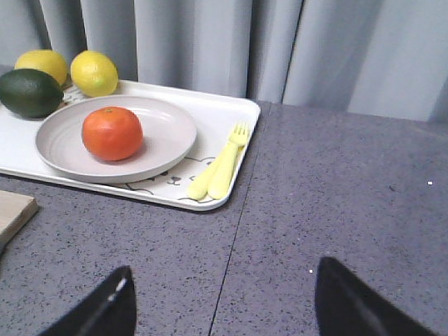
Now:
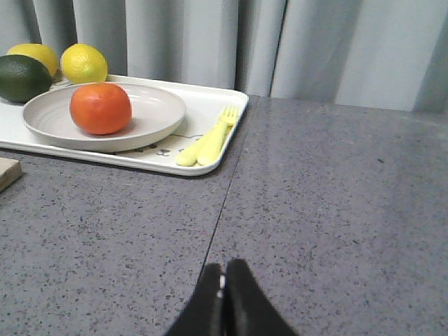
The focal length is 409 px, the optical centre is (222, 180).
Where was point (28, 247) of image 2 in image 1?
[47, 299]
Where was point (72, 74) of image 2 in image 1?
[82, 85]
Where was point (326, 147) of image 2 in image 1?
[336, 171]
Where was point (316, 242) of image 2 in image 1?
hidden
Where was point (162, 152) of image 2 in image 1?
[173, 180]
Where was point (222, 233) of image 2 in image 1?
[231, 283]
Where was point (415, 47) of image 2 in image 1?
[435, 58]
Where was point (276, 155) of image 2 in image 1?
[286, 182]
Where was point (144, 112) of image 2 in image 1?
[155, 128]
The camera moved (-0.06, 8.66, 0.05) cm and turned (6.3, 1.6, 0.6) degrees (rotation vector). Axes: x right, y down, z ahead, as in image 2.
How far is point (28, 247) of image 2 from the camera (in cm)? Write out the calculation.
Same point in image 1: (47, 299)
Lens distortion: small
Corrected for the turn = (47, 299) rotated by (-6.3, -1.6, -0.6) degrees = (28, 354)
Parallax in y = 354 - 247 = 107 px
Pixels from centre = 354 - 180 = 174 px
Depth = (focal length * move down - pixels from centre * move ahead) / parallax = (409 * 8.66 - 174 * 0.05) / 107 = (3541.94 - 8.7) / 107 = 3533.24 / 107 = 33.0 cm
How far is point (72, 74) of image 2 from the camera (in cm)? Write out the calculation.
Same point in image 1: (82, 85)
Lens distortion: small
Corrected for the turn = (82, 85) rotated by (-6.3, -1.6, -0.6) degrees = (71, 132)
Parallax in y = 132 - 74 = 58 px
Pixels from centre = 132 - 180 = -48 px
Depth = (focal length * move down - pixels from centre * move ahead) / parallax = (409 * 8.66 - (-48) * 0.05) / 58 = (3541.94 - (-2.4)) / 58 = 3544.34 / 58 = 61.1 cm
